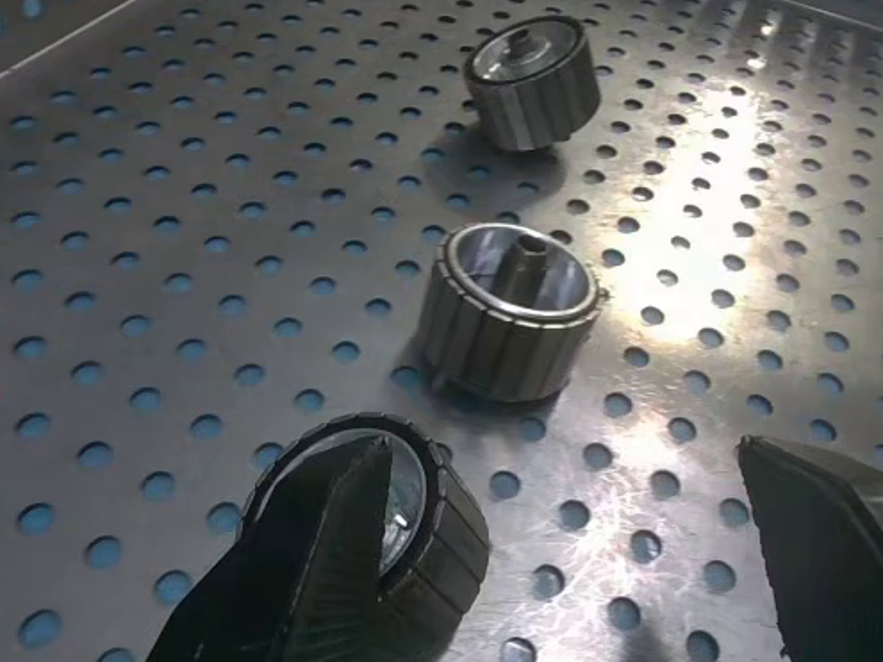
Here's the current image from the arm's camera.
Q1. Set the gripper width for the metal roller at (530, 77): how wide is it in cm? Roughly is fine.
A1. about 3 cm

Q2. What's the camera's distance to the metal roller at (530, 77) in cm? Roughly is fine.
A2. about 18 cm

